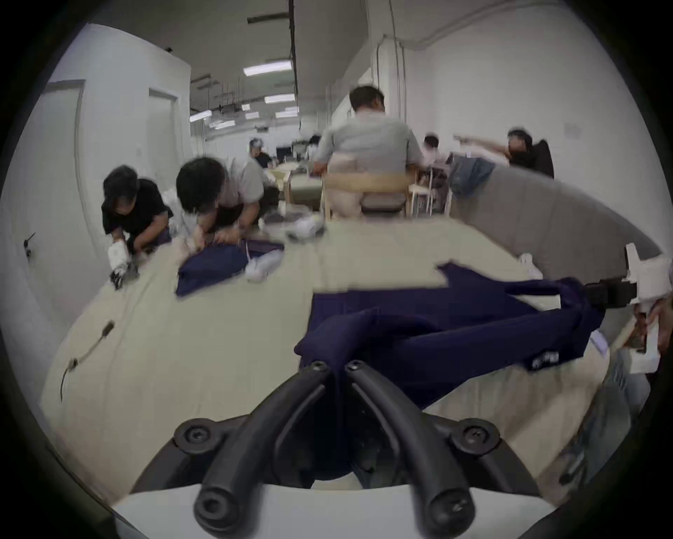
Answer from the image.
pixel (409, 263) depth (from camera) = 0.62 m
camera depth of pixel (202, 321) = 0.45 m
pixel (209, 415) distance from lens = 0.24 m
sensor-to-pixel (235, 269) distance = 0.60 m
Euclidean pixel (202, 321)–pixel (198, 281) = 0.20 m
